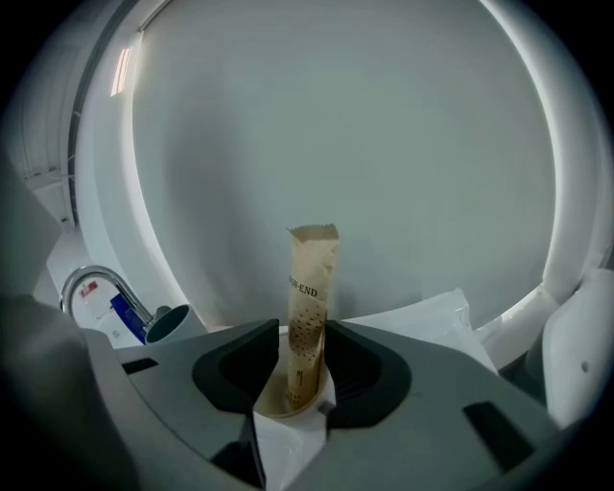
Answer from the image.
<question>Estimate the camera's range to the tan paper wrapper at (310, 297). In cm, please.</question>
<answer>about 9.6 cm</answer>
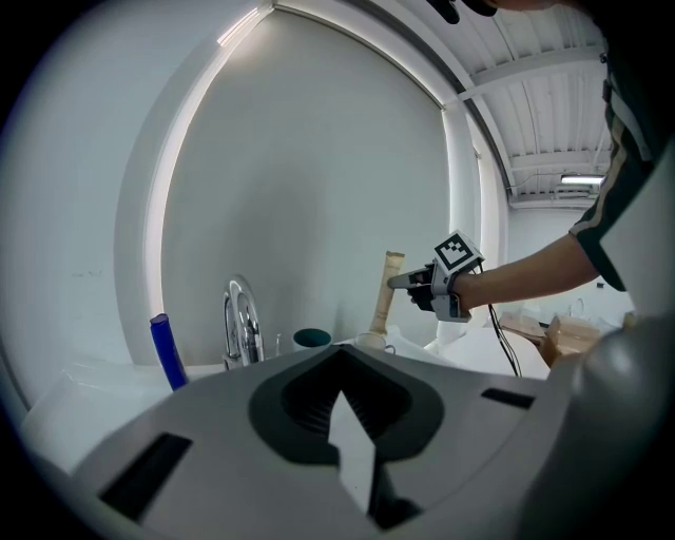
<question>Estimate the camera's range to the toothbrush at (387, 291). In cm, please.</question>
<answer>about 35.9 cm</answer>
